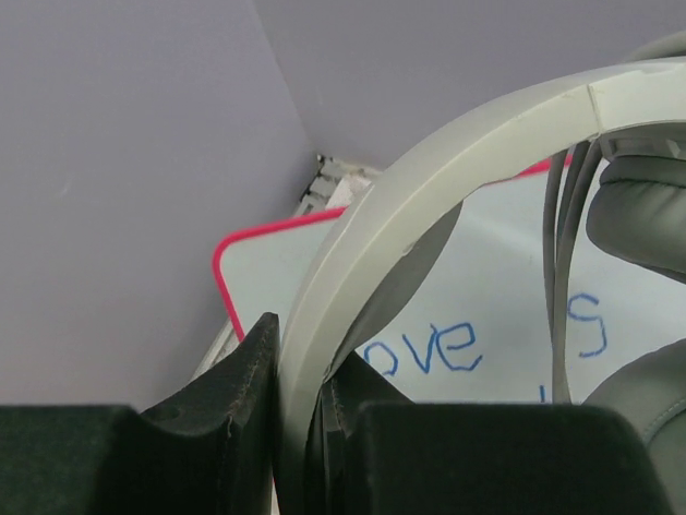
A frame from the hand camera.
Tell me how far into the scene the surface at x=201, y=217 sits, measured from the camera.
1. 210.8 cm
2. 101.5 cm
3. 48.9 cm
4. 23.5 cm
3. 48.9 cm
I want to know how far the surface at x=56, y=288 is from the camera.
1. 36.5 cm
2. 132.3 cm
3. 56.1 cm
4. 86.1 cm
1. 36.5 cm
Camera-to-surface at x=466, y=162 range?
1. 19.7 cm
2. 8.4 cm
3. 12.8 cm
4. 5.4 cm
2. 8.4 cm
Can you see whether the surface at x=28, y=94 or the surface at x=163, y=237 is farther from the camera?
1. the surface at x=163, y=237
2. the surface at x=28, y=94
1. the surface at x=163, y=237
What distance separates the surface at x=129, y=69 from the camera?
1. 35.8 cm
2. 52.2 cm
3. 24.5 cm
1. 35.8 cm
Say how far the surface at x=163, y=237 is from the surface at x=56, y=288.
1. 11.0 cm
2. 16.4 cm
1. 11.0 cm
